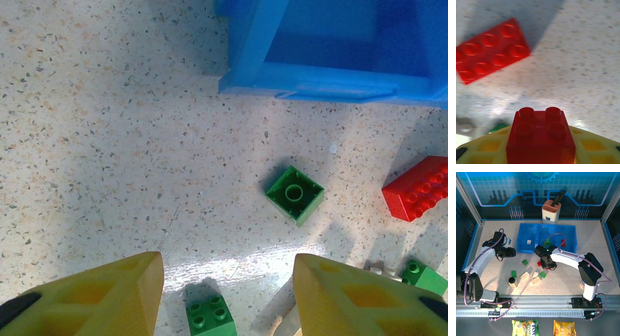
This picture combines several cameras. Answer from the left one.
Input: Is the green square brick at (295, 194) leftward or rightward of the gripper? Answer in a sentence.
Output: The green square brick at (295, 194) lies to the gripper's right.
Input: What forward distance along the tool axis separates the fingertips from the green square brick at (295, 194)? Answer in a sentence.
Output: Only counting the approach direction, the green square brick at (295, 194) is forward of the fingertip plane by 11.0cm.
